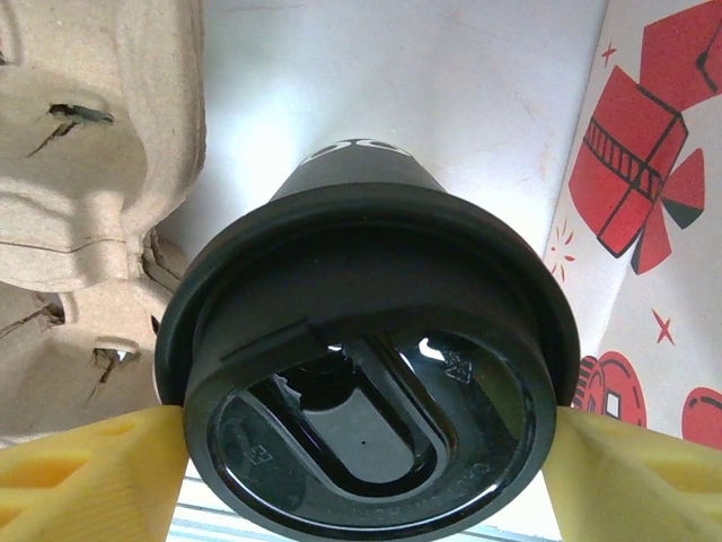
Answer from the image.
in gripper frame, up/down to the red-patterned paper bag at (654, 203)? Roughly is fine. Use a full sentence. Seen from the wrist camera, the red-patterned paper bag at (654, 203) sits off the gripper axis vertically, at 33 millimeters up.
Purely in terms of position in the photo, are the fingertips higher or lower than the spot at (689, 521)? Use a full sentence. In the photo, the fingertips appear higher than the spot at (689, 521).
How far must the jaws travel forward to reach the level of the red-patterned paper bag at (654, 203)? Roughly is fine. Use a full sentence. Along the tool axis, the red-patterned paper bag at (654, 203) sits beyond the tool tip by 53 millimeters.
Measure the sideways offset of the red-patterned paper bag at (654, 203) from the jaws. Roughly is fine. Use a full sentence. I need to move sideways to line up with the red-patterned paper bag at (654, 203), and the move is 83 millimeters right.
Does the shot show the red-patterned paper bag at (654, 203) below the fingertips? No.
